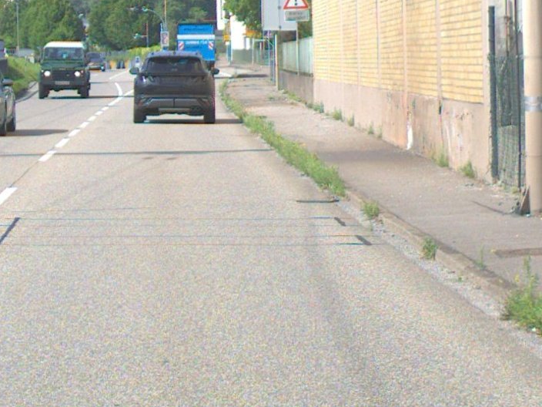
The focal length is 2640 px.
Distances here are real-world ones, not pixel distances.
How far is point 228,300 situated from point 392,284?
5.72ft

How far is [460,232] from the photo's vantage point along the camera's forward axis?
22.5 metres

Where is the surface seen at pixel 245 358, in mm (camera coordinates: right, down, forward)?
(-131, 802, 13884)

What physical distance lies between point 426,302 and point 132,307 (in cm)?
192

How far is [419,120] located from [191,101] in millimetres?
17762

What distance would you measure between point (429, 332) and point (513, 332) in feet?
1.57

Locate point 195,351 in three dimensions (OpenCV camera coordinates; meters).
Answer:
(-0.40, 0.79, 14.21)

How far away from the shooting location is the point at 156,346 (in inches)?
570

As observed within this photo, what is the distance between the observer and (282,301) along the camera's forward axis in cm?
1717

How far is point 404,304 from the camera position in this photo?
17.0 m

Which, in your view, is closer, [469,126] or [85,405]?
[85,405]

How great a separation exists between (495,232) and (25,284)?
564 cm

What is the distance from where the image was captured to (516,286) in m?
17.4

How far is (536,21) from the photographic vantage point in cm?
2831

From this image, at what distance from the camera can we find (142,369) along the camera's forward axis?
524 inches

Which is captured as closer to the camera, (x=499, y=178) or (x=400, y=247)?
(x=400, y=247)

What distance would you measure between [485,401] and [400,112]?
33.6m

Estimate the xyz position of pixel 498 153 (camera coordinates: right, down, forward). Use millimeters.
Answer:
(2586, -572, 30167)

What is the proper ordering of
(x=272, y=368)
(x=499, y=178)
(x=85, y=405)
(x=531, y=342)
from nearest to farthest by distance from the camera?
1. (x=85, y=405)
2. (x=272, y=368)
3. (x=531, y=342)
4. (x=499, y=178)

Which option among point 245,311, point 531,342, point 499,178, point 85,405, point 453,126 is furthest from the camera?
point 453,126

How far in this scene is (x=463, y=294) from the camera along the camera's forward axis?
17688mm

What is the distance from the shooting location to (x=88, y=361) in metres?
13.7

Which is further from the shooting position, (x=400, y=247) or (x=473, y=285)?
(x=400, y=247)
